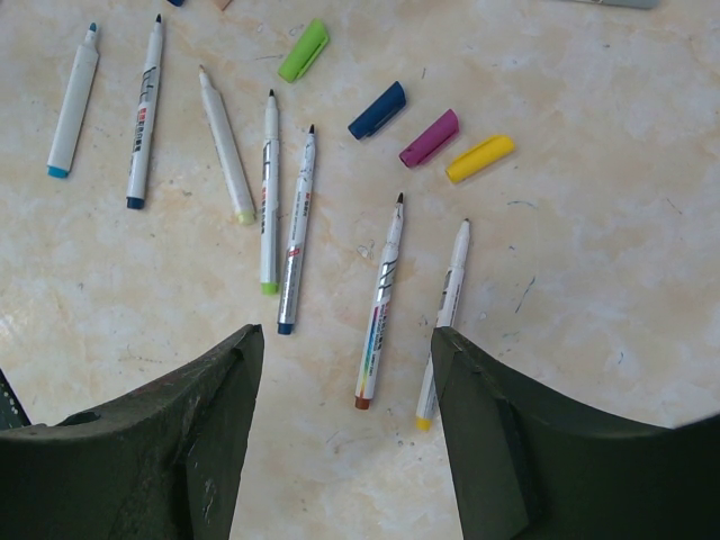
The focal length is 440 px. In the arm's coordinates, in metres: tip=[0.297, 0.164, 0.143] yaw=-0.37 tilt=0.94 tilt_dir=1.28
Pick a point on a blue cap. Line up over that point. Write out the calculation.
Blue cap: pixel (390, 101)
Spot straight below the gripper: (374, 319)
Offset right in the picture: about 0.010 m
Offset up in the picture: about 0.134 m
Picture right, in the arm's axes = (cos(yaw), sin(yaw)) = (cos(-0.37), sin(-0.37)) = (0.932, -0.362)
Picture up, in the arm's axes = (-sin(yaw), cos(yaw)) = (0.362, 0.932)
Move = offset right * picture right + offset up * picture up = 0.010 * (0.932, -0.362) + 0.134 * (0.362, 0.932) = (0.058, 0.121) m
New position = tip + move = (0.297, 0.164) + (0.058, 0.121) = (0.355, 0.285) m
Distance to move = sqrt(0.058^2 + 0.121^2) = 0.134 m
Lined up already (within 0.02 m)? 0.134 >= 0.02, so no
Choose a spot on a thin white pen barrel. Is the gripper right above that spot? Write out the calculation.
Thin white pen barrel: pixel (86, 56)
Spot straight below the gripper: (374, 319)
Offset right in the picture: about -0.201 m
Offset up in the picture: about 0.179 m
Picture right, in the arm's axes = (cos(yaw), sin(yaw)) = (cos(-0.37), sin(-0.37)) = (0.932, -0.362)
Picture up, in the arm's axes = (-sin(yaw), cos(yaw)) = (0.362, 0.932)
Move = offset right * picture right + offset up * picture up = -0.201 * (0.932, -0.362) + 0.179 * (0.362, 0.932) = (-0.123, 0.240) m
New position = tip + move = (0.297, 0.164) + (-0.123, 0.240) = (0.174, 0.404) m
Distance to move = sqrt((-0.123)^2 + 0.240^2) = 0.270 m
Lined up (within 0.02 m)? 0.270 >= 0.02, so no
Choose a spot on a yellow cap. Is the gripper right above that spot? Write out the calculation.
Yellow cap: pixel (491, 151)
Spot straight below the gripper: (374, 319)
Offset right in the picture: about 0.071 m
Offset up in the picture: about 0.100 m
Picture right, in the arm's axes = (cos(yaw), sin(yaw)) = (cos(-0.37), sin(-0.37)) = (0.932, -0.362)
Picture up, in the arm's axes = (-sin(yaw), cos(yaw)) = (0.362, 0.932)
Move = offset right * picture right + offset up * picture up = 0.071 * (0.932, -0.362) + 0.100 * (0.362, 0.932) = (0.102, 0.067) m
New position = tip + move = (0.297, 0.164) + (0.102, 0.067) = (0.399, 0.231) m
Distance to move = sqrt(0.102^2 + 0.067^2) = 0.122 m
Lined up (within 0.02 m)? 0.122 >= 0.02, so no
